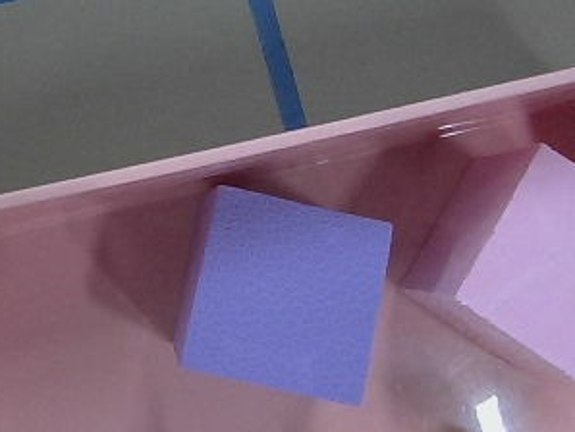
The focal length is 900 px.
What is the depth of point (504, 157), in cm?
33.9
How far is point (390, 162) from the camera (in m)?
0.37
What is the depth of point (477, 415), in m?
0.36
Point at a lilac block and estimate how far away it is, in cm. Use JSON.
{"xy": [288, 274], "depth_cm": 30.0}
